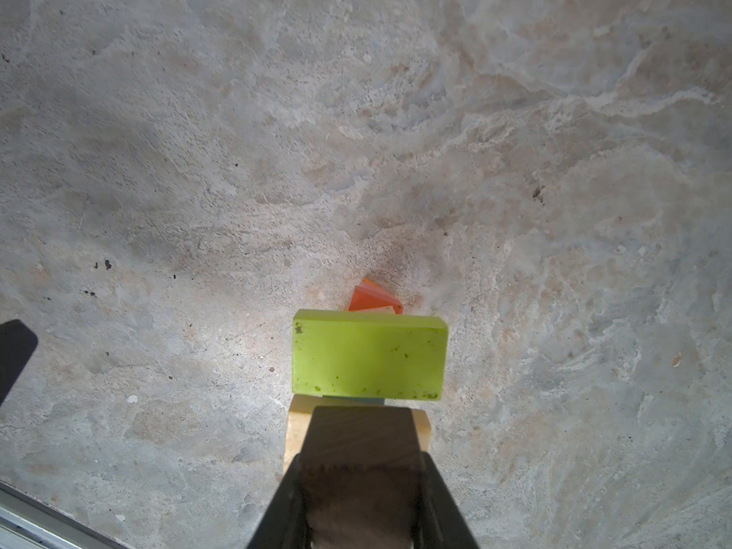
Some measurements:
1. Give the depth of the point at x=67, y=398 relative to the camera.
243 mm
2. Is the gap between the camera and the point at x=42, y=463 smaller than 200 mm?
nope
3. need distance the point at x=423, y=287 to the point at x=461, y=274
30 mm
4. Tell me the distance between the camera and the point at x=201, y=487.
256 mm
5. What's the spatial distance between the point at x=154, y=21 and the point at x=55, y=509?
379 mm
